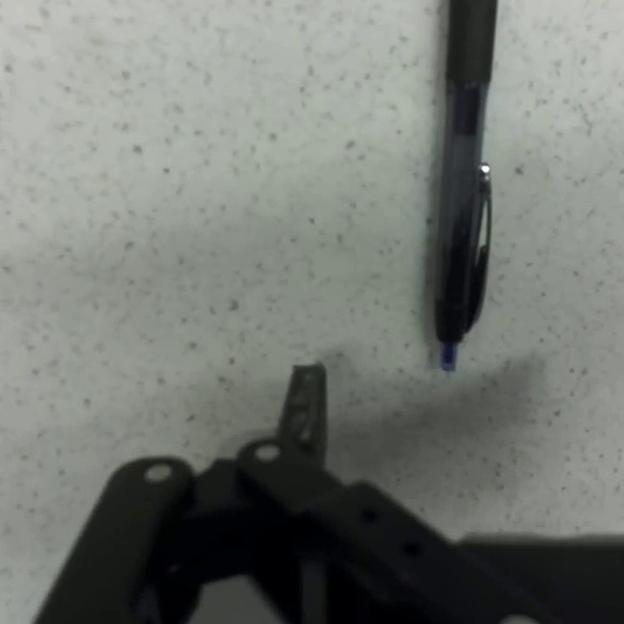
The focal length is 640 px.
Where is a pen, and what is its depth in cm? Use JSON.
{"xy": [463, 217], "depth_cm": 17.8}
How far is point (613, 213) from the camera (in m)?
0.191
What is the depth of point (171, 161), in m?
0.164
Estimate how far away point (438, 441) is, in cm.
21.0
